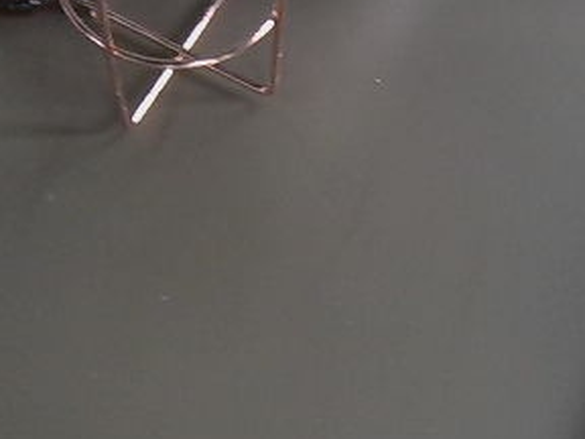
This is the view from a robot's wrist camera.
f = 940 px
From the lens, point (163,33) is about 42 cm away.
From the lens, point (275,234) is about 39 cm away.
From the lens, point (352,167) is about 40 cm away.
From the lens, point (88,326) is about 37 cm away.
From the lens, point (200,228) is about 39 cm away.
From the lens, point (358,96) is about 41 cm away.
